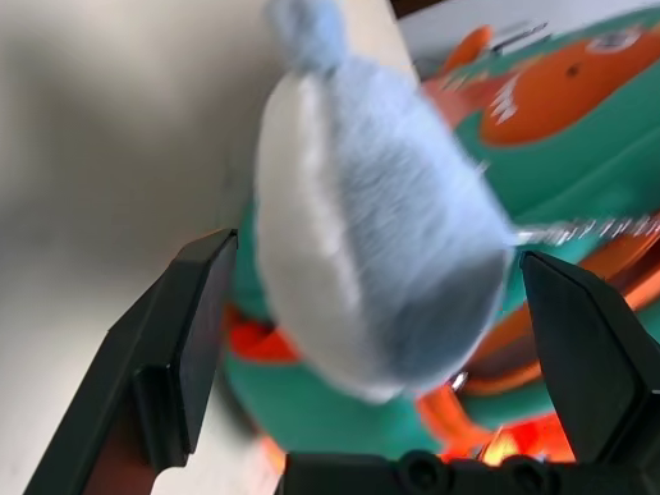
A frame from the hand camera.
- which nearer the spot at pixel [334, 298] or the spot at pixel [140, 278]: spot at pixel [334, 298]
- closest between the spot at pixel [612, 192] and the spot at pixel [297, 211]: spot at pixel [297, 211]
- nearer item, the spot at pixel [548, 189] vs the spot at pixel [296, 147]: spot at pixel [296, 147]
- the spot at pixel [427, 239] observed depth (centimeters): 13
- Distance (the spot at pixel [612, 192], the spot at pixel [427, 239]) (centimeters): 6
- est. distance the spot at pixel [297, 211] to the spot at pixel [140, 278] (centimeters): 12
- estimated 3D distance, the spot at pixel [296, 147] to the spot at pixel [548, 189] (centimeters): 9
